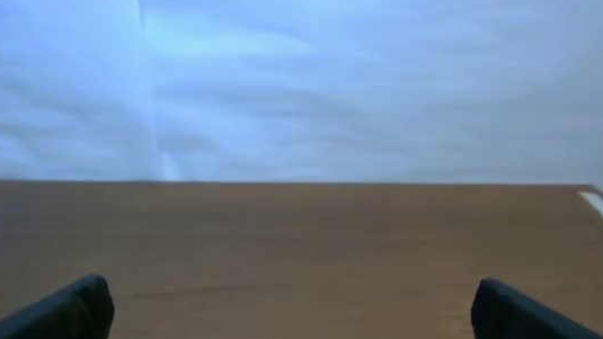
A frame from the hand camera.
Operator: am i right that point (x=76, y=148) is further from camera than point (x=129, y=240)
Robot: Yep.
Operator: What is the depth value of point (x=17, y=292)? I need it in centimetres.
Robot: 42.1 cm.
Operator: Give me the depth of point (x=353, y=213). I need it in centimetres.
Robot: 59.9 cm.
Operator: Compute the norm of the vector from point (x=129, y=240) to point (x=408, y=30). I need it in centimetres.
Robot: 52.2 cm.
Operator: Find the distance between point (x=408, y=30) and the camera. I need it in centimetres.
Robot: 58.0 cm.
